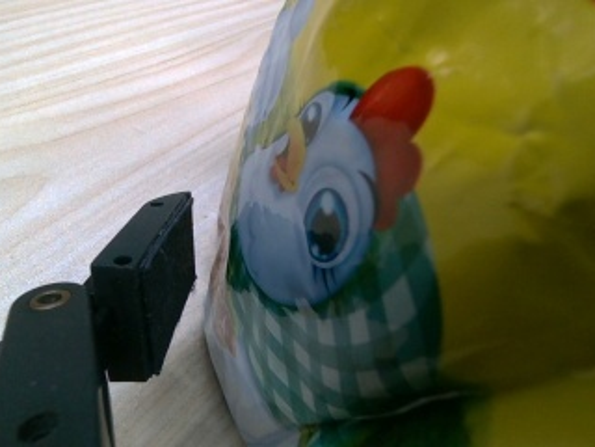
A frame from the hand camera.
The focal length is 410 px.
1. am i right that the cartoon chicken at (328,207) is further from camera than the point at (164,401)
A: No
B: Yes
A
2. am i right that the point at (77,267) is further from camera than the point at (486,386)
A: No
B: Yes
B
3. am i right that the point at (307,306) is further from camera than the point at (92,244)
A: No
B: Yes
A
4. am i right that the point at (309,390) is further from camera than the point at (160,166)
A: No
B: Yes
A
